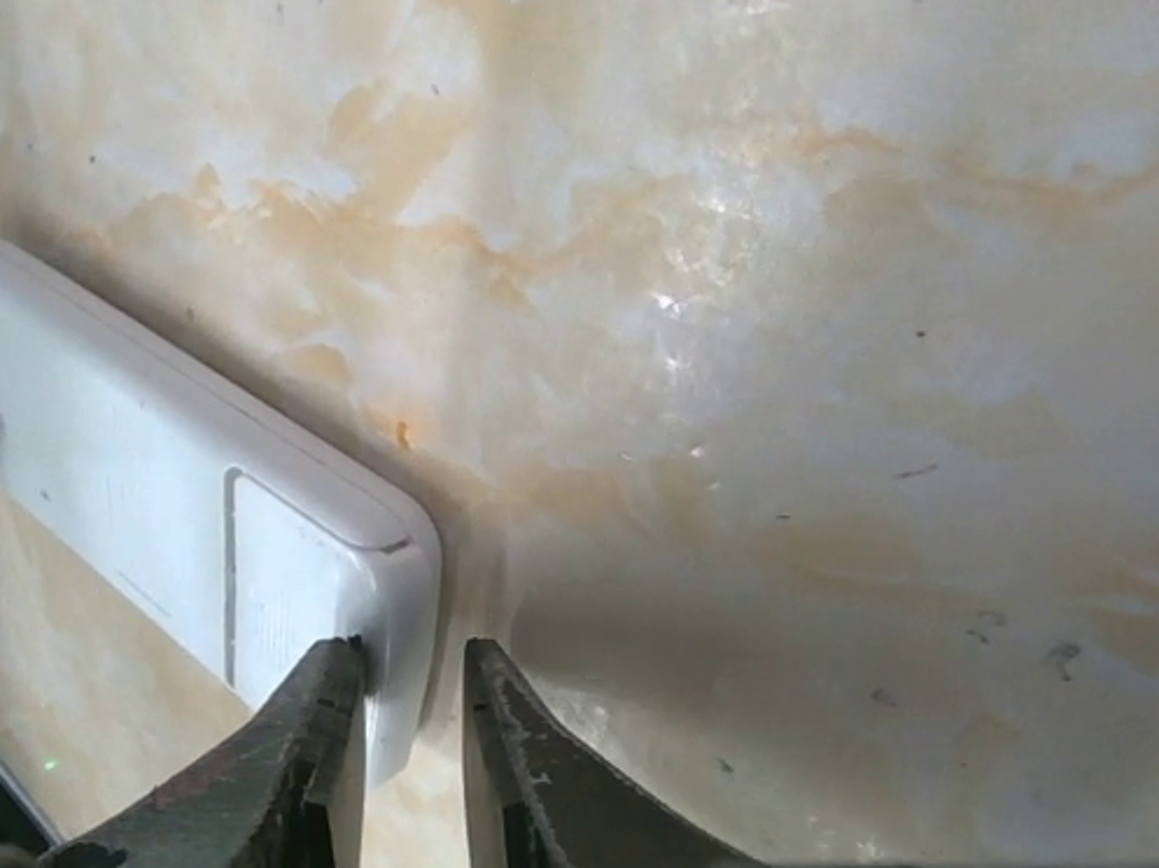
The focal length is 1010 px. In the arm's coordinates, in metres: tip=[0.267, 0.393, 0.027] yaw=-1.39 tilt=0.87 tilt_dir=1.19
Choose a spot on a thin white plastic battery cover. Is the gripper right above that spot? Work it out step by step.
Thin white plastic battery cover: pixel (267, 547)
Spot straight below the gripper: (411, 655)
Offset right in the image ≈ -0.025 m
Offset up in the image ≈ 0.011 m
Image right, in the arm's axes = (cos(yaw), sin(yaw)) = (cos(-1.39), sin(-1.39)) = (0.180, -0.984)
Image up, in the arm's axes = (-sin(yaw), cos(yaw)) = (0.984, 0.180)
Move = offset right · image right + offset up · image up = -0.025 · (0.180, -0.984) + 0.011 · (0.984, 0.180) = (0.006, 0.027) m
New position = tip + move = (0.267, 0.393) + (0.006, 0.027) = (0.273, 0.420) m
Distance to move = √(0.006² + 0.027²) = 0.028 m
Lined up (within 0.02 m)? 0.028 ≥ 0.02, so no
